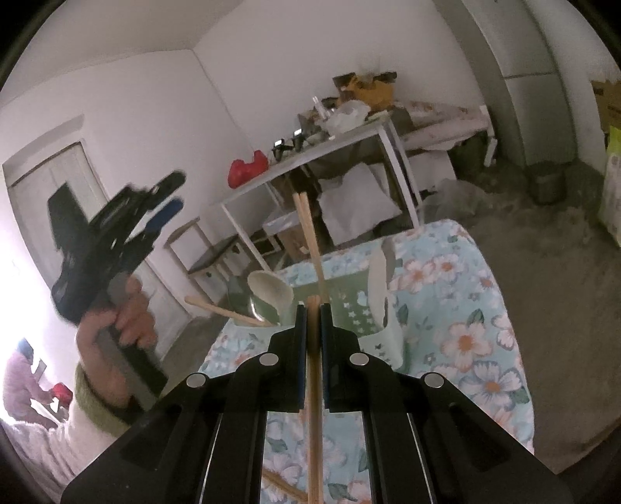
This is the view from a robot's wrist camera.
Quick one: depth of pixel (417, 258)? In camera coordinates, pixel (417, 258) has a depth of 39.6 cm.
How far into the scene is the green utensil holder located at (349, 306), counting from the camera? From where the picture was taken, the green utensil holder located at (349, 306) is about 27.3 cm away.
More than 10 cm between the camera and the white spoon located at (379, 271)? Yes
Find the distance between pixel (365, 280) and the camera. The depth of pixel (365, 280) is 25.4 cm.
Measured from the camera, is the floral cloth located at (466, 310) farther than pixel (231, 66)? No
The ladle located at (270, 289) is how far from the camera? The z-distance from the camera to the ladle located at (270, 289) is 27.2 cm.
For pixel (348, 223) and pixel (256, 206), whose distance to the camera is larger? Of pixel (348, 223) and pixel (256, 206), the more distant from the viewpoint is pixel (256, 206).
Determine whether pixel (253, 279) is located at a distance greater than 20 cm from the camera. Yes
